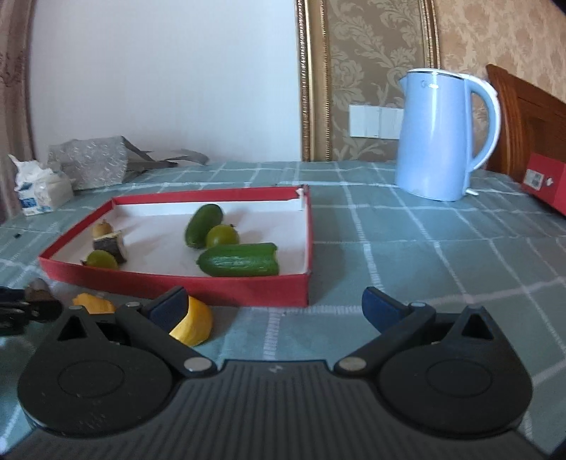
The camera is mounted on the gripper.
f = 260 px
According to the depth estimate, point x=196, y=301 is 0.180 metres from the camera.
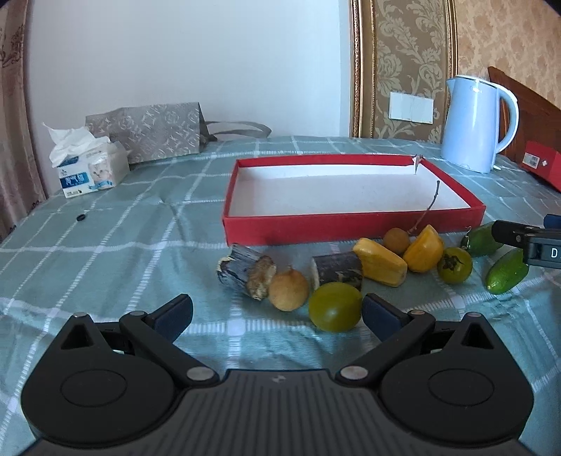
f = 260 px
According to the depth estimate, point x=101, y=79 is 0.643 metres from the camera.
